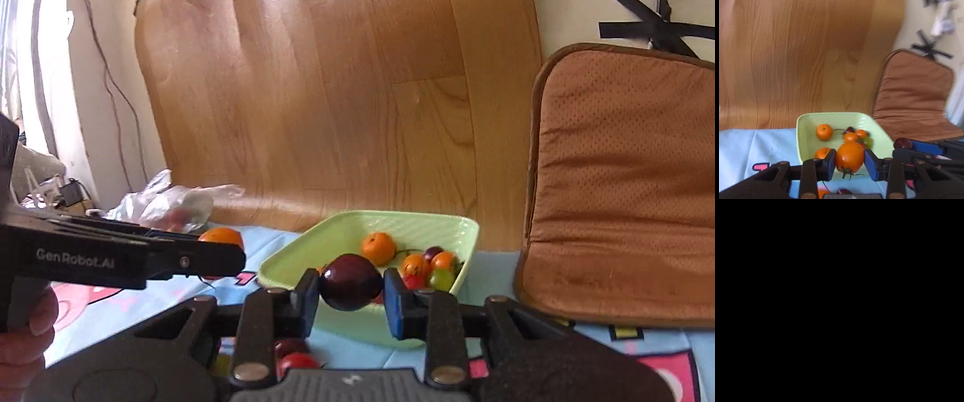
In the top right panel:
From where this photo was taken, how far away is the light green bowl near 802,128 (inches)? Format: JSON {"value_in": 12.2}
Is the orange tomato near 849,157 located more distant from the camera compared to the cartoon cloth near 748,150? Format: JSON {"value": false}
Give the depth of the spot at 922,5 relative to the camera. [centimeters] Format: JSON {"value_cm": 34.7}
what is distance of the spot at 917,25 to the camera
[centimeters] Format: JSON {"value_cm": 37.4}
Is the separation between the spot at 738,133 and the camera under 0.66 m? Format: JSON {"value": true}
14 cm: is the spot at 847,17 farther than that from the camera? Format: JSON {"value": true}
